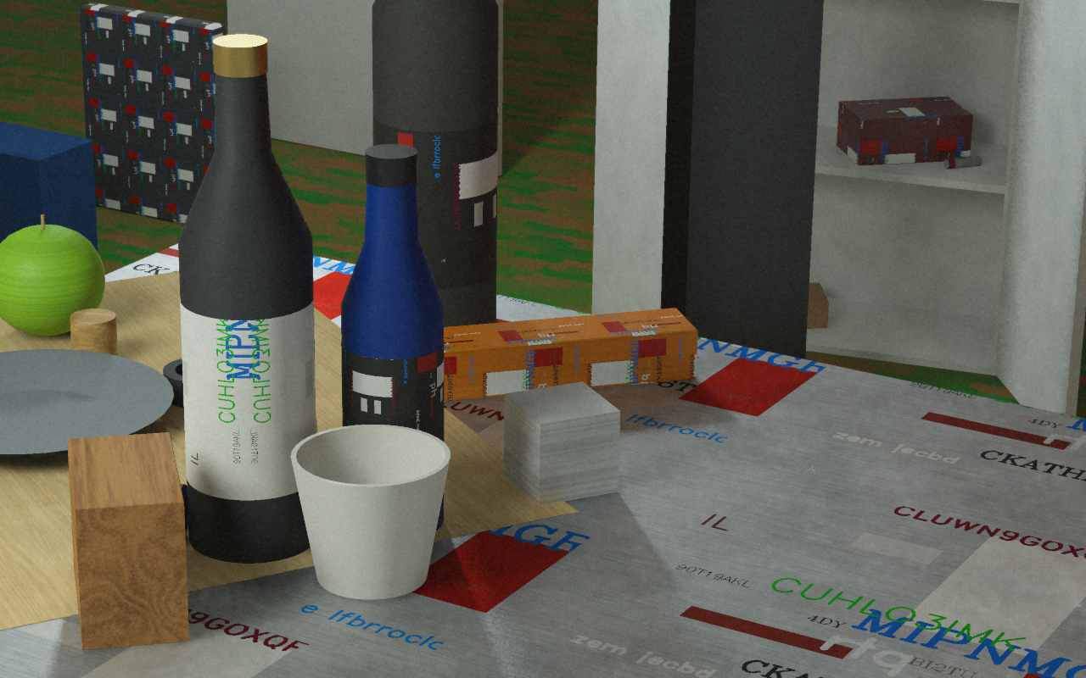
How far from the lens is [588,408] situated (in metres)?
1.634

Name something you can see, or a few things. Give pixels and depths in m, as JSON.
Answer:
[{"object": "cylinder", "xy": [94, 330], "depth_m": 1.819}, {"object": "cube", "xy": [561, 442], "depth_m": 1.621}]

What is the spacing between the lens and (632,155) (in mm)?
3505

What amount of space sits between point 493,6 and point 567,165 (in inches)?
102.15

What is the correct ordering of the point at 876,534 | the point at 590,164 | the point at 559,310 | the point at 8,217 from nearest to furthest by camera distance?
the point at 876,534
the point at 559,310
the point at 8,217
the point at 590,164

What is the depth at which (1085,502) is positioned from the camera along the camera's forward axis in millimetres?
1646

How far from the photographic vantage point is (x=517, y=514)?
161.6cm

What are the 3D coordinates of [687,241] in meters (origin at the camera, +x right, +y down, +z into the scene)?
(0.159, -0.107, 2.935)

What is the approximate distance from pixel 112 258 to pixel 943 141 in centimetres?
124.6

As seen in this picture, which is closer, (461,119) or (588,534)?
(588,534)

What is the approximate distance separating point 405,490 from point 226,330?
0.137 metres

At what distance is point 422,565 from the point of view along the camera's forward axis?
151.2cm

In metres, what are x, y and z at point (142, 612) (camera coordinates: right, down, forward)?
(-0.216, 0.148, 1.441)

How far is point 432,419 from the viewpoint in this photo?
1563 mm

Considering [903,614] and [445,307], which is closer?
[903,614]

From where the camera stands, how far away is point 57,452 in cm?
168.4

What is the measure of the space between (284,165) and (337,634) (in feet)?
9.837

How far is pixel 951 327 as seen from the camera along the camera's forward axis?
3.696 m
